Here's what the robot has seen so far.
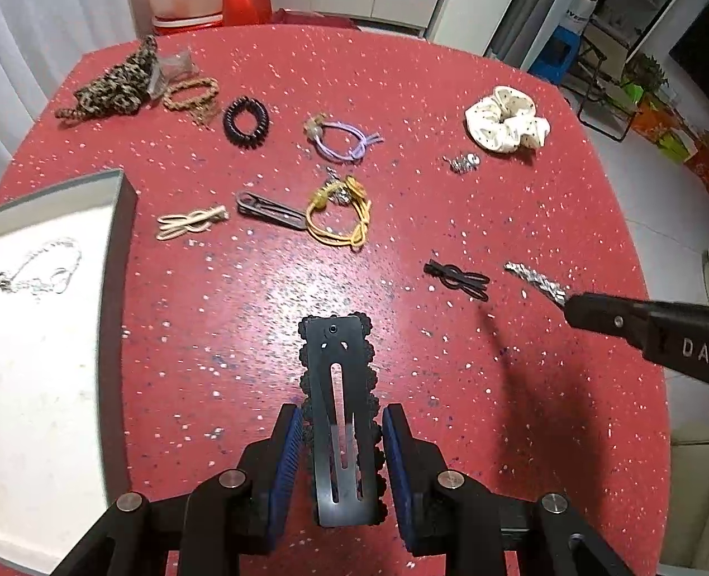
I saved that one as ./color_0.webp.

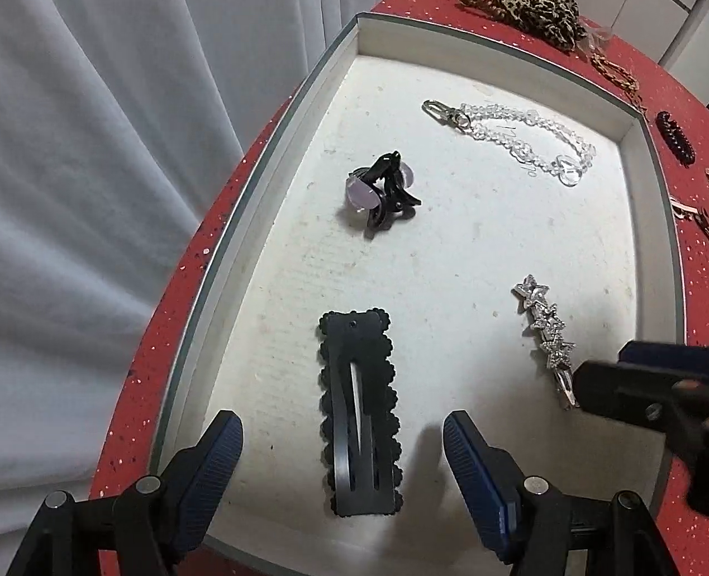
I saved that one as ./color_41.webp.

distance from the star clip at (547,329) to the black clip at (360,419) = 3.6 inches.
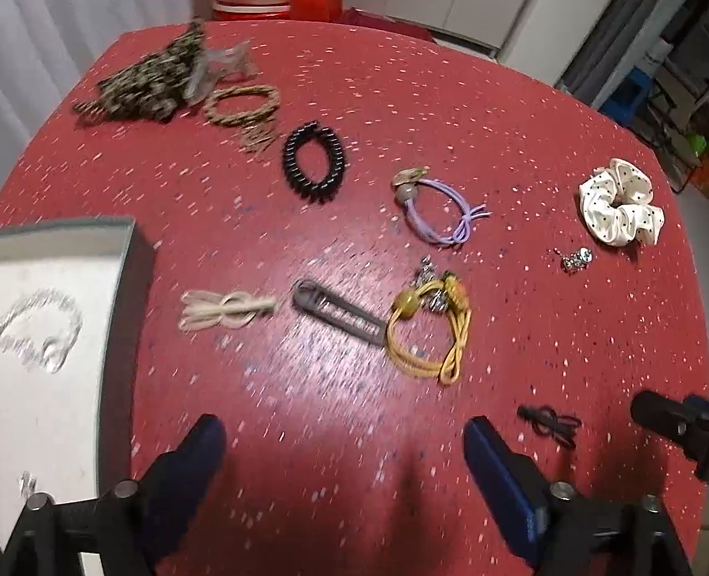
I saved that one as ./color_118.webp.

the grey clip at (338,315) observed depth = 7.1 inches.
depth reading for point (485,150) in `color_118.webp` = 9.9 inches.
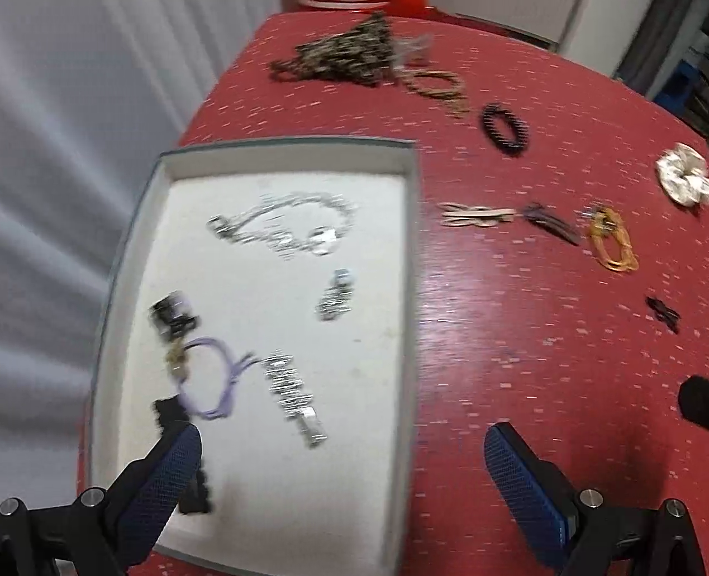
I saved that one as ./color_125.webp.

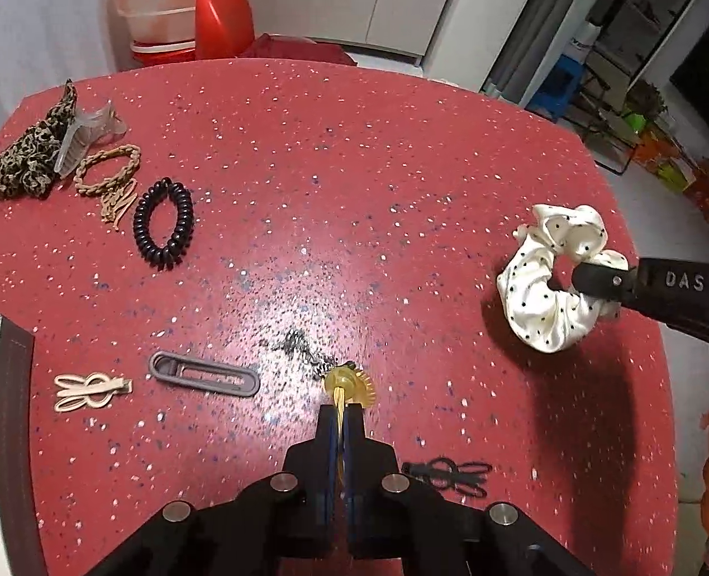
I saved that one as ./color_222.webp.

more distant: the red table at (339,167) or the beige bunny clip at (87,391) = The red table.
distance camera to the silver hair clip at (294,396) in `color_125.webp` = 8.0 inches.
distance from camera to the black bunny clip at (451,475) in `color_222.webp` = 6.3 inches.
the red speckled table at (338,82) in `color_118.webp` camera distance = 10.2 inches.
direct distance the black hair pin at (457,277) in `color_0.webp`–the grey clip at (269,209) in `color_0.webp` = 5.8 inches.
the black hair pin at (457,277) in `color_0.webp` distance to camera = 9.8 inches.
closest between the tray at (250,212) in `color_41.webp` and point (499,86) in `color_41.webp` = The tray at (250,212) in `color_41.webp`.
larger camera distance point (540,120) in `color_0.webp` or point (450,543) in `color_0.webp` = Point (540,120) in `color_0.webp`.
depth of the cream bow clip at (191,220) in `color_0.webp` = 9.0 inches.
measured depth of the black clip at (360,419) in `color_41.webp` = 4.9 inches.
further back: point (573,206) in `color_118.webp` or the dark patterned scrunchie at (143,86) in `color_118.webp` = Point (573,206) in `color_118.webp`.
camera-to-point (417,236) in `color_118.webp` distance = 8.2 inches.
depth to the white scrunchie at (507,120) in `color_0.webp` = 12.0 inches.
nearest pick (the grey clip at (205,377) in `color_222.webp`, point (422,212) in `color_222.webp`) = The grey clip at (205,377) in `color_222.webp`.
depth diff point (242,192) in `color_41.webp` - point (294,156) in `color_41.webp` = -1.2 inches.
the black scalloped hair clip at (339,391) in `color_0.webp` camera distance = 5.0 inches.
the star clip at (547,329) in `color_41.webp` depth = 5.4 inches.
